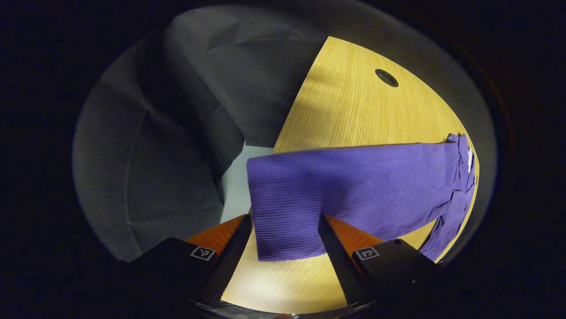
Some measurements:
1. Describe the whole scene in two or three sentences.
A wide-angle view shows a ribbed purple piece of fabric lying across a light wood-grain table, with its far end at the right edge of the view. Two dark gripper fingers with orange parts and square black-and-white markers reach in from the bottom. Dark grey material covers the left side of the background, and the corners of the picture are black.
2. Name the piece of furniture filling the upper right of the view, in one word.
Table
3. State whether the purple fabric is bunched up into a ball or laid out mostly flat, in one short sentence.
The purple fabric is laid out mostly flat.
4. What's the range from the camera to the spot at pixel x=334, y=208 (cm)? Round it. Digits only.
13
